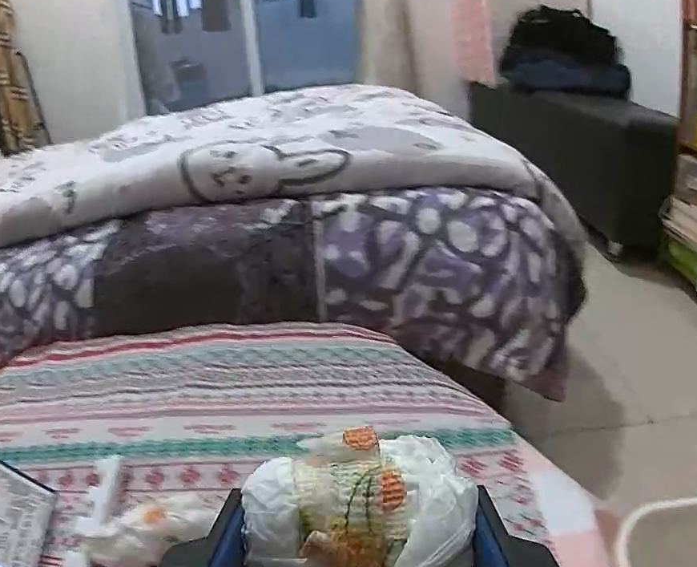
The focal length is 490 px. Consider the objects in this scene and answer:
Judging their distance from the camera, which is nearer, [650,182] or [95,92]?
[650,182]

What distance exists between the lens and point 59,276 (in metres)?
0.538

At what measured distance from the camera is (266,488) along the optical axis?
3.94 inches

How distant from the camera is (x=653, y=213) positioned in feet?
3.595

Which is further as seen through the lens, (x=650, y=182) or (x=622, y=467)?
(x=650, y=182)

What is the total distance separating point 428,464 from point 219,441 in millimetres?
275

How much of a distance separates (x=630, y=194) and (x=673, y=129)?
0.706 ft

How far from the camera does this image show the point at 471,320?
509mm

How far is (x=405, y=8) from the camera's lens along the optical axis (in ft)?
7.125

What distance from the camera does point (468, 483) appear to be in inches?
4.00

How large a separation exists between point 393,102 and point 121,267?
2.799 ft

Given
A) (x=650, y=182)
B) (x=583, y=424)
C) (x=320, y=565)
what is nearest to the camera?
(x=320, y=565)

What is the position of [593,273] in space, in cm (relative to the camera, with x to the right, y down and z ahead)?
(61.7, -4.6, 114.7)

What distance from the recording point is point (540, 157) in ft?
5.141

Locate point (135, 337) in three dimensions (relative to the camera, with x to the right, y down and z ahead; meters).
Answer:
(-0.236, 0.052, 0.511)

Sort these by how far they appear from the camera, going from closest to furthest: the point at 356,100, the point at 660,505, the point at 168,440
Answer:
1. the point at 660,505
2. the point at 168,440
3. the point at 356,100

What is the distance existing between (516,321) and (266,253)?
0.272 metres

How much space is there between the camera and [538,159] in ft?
5.191

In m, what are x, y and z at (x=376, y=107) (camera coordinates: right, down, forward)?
(0.064, -0.420, 1.117)

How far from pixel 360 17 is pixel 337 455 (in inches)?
98.23

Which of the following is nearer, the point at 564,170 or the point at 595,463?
the point at 595,463

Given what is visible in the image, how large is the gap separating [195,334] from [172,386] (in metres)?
0.091

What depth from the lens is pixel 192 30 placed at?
7.597 feet
